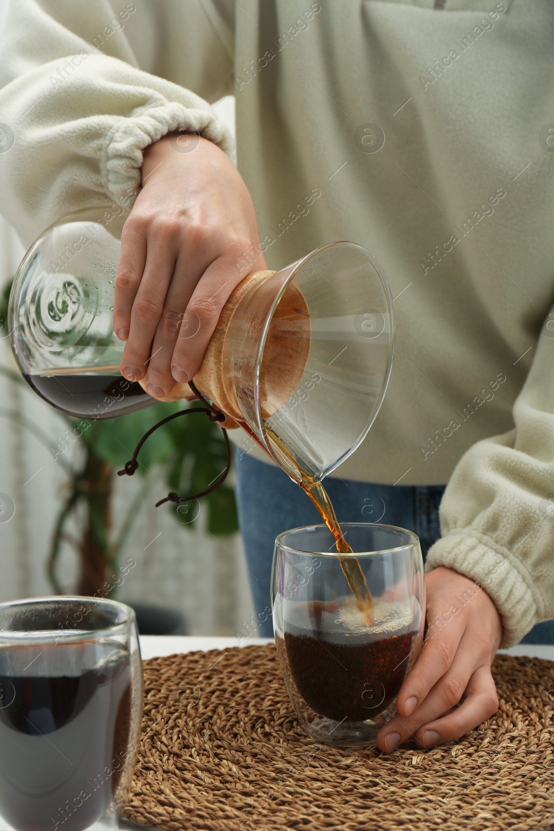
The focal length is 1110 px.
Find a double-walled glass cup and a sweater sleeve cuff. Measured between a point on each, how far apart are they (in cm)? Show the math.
Double-walled glass cup: at (340, 634), depth ≈ 56.1 cm
Sweater sleeve cuff: at (149, 133), depth ≈ 61.4 cm
Difference across the image ≈ 28.6 cm
Depth difference = 61.4 - 56.1 = 5.3 cm
Distance = sqrt(difference across the image^2 + depth difference^2) = sqrt(28.6^2 + 5.3^2) = 29.1 cm
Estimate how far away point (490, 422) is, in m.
0.80
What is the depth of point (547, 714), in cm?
61.8
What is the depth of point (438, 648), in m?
0.61
